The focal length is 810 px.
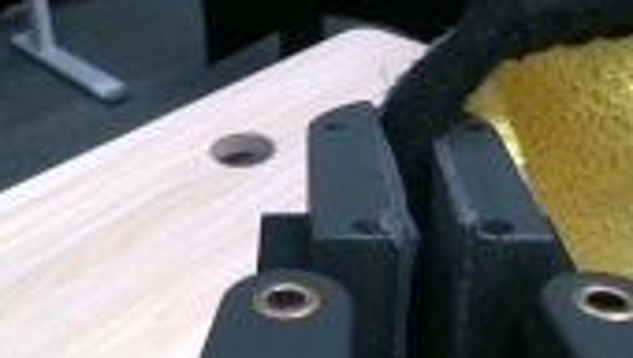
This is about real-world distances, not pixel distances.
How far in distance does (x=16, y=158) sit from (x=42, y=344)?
156.8 centimetres

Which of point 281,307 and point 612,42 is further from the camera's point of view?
point 612,42

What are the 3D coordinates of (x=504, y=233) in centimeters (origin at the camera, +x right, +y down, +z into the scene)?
(1.8, 0.5, 7.7)

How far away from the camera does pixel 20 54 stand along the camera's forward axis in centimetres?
238.9

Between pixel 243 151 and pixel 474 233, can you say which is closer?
pixel 474 233

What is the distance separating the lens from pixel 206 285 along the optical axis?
1.613ft

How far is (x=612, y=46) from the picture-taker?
0.11m

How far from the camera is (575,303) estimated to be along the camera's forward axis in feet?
0.23

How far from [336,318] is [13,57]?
248.9 cm

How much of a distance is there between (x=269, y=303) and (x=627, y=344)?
0.03 meters

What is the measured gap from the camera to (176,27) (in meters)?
2.60

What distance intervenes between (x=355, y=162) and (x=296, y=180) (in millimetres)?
494

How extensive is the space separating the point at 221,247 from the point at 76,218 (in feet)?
0.35

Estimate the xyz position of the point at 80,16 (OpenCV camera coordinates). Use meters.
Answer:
(-0.793, -0.546, 2.674)

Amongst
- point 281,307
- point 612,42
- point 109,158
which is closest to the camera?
point 281,307

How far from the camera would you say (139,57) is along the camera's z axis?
2.40m

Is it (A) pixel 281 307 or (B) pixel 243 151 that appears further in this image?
(B) pixel 243 151

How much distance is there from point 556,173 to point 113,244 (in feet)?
1.45

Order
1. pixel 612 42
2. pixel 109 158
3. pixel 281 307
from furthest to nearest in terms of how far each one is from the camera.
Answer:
1. pixel 109 158
2. pixel 612 42
3. pixel 281 307

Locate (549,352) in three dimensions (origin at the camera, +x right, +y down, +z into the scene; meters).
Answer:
(0.019, 0.014, 0.068)

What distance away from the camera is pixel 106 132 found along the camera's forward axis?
6.609 ft

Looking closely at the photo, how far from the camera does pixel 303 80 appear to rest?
0.71 metres

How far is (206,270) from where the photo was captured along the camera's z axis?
0.51 metres
